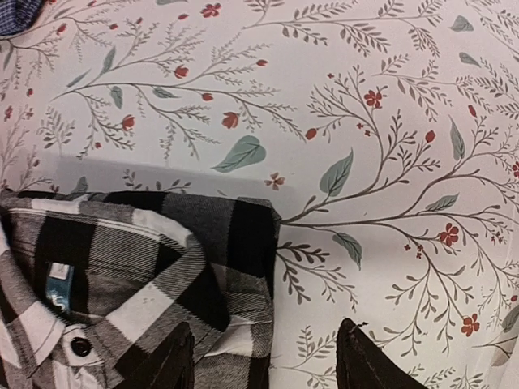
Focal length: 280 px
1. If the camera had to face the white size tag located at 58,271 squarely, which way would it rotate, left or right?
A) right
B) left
B
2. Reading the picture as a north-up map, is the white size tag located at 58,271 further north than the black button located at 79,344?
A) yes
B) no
A
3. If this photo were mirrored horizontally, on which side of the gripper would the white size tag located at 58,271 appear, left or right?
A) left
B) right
B
